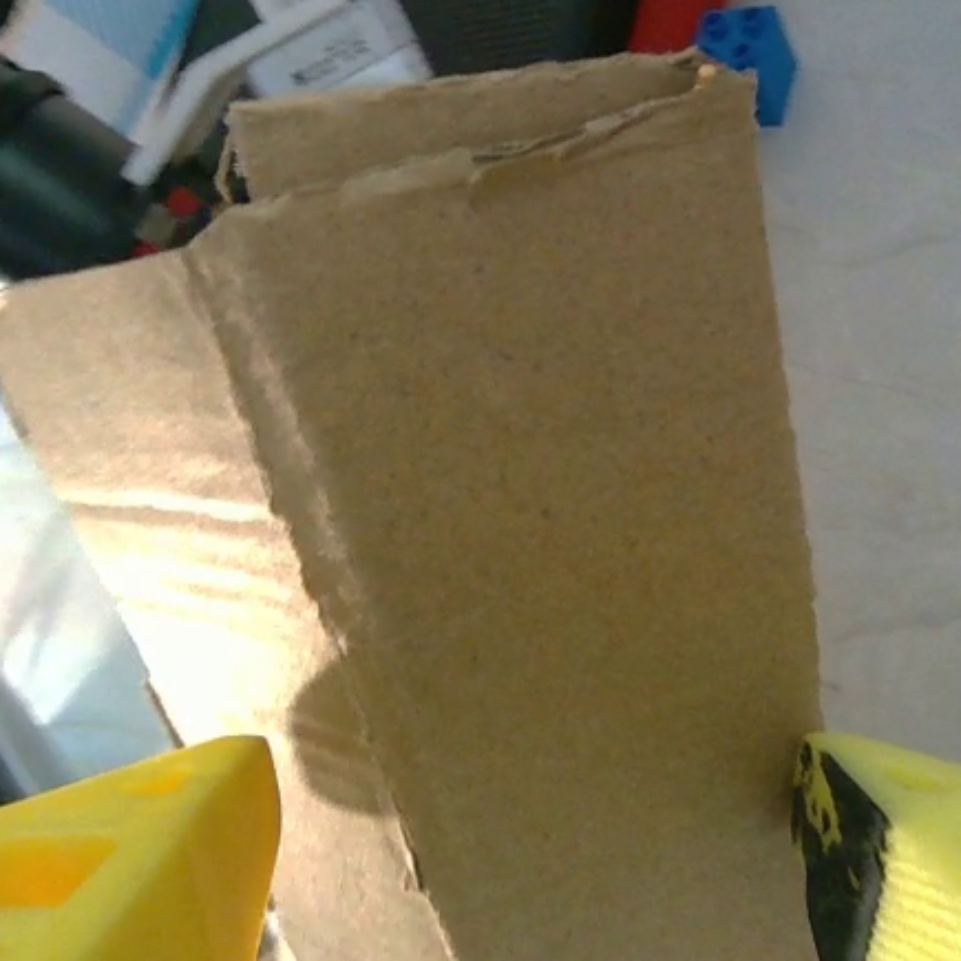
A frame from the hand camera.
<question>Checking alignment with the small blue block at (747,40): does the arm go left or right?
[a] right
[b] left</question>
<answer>[a]</answer>
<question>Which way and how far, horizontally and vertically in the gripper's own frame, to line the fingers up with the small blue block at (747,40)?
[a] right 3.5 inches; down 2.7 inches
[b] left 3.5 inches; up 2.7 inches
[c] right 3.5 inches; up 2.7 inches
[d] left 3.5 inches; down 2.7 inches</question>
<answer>[c]</answer>
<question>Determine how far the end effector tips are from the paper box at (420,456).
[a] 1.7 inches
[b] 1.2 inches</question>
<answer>[a]</answer>
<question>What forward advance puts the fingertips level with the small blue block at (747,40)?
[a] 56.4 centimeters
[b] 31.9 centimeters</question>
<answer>[b]</answer>
